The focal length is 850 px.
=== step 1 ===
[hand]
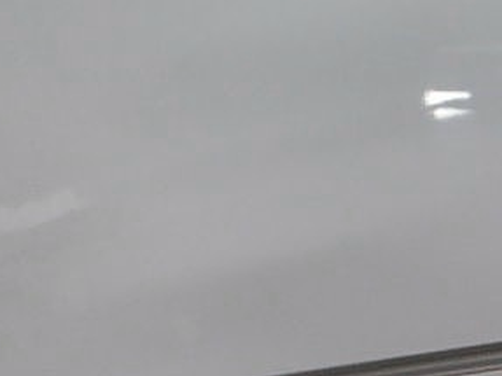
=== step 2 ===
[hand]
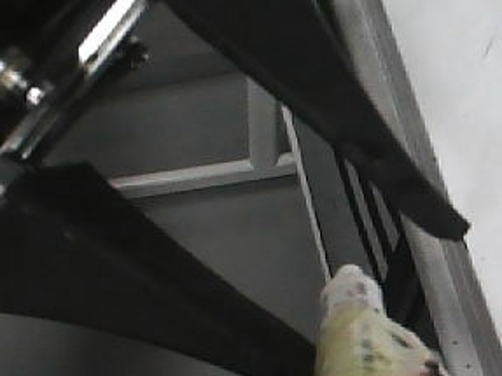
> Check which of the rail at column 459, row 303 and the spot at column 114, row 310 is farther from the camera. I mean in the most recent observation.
Farther: the rail at column 459, row 303
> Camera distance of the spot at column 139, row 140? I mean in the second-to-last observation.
I'd estimate 0.27 m.
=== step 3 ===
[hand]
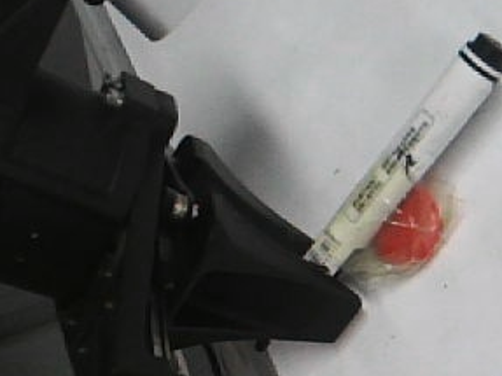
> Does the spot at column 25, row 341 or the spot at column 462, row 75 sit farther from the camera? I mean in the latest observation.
My answer is the spot at column 25, row 341.
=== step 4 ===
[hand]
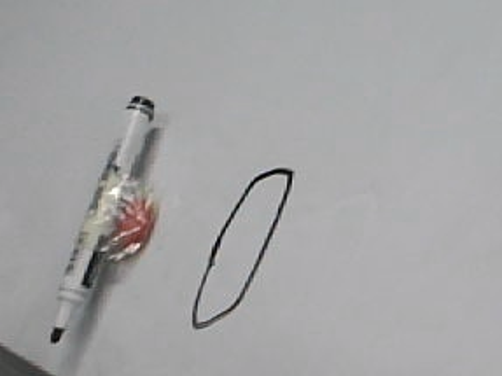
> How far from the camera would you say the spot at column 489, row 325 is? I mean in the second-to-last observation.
Approximately 0.26 m.
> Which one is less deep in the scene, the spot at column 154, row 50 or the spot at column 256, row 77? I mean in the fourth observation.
Pretty sure it's the spot at column 256, row 77.
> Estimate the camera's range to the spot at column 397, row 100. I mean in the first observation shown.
0.24 m, roughly.
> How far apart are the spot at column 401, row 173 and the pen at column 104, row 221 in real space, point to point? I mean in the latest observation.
Best guess: 0.17 m.
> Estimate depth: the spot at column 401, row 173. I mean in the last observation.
The spot at column 401, row 173 sits about 0.37 m away.
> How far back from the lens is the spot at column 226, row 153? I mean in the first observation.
Somewhere near 0.26 m.
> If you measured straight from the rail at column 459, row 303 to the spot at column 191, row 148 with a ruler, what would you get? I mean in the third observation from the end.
It's about 1.05 m.
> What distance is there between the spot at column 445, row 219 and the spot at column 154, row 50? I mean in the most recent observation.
I'd say 0.25 m.
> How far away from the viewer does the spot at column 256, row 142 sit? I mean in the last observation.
0.44 m or so.
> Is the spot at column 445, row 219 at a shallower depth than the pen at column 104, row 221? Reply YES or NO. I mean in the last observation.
YES
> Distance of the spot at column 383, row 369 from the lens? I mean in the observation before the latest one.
Somewhere near 0.28 m.
